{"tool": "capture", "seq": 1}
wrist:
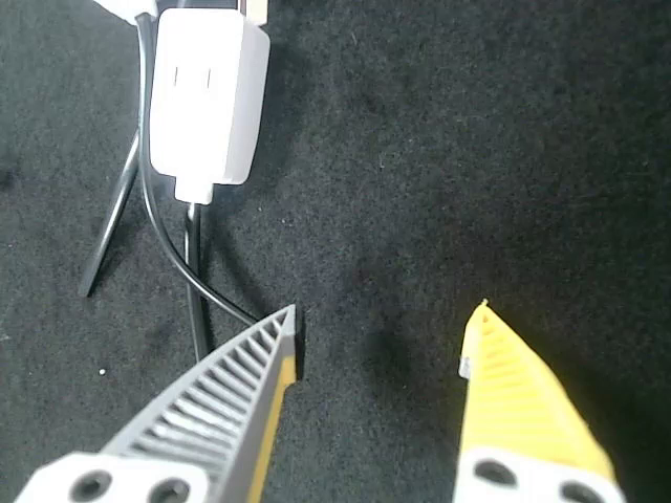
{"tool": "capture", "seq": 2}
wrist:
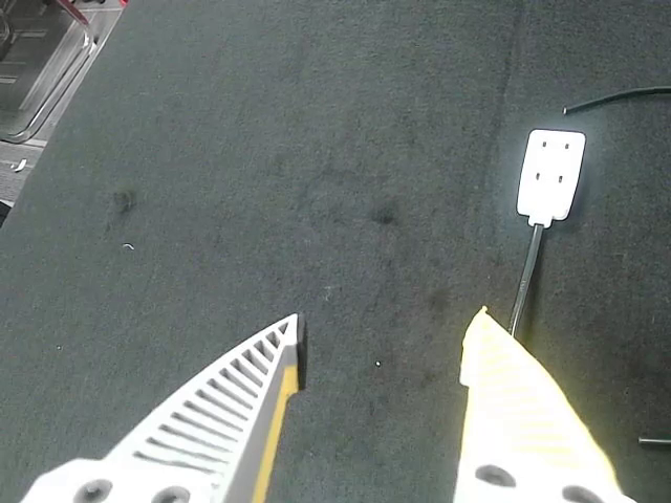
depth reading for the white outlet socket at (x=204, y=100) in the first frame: 142 mm
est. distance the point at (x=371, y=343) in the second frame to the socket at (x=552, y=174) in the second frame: 141 mm
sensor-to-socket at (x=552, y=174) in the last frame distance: 269 mm
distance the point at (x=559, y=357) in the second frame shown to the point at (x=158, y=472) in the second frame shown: 234 mm
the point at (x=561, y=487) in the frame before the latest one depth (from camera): 71 mm
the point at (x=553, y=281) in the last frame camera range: 267 mm
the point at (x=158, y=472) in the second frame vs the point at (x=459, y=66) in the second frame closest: the point at (x=158, y=472) in the second frame
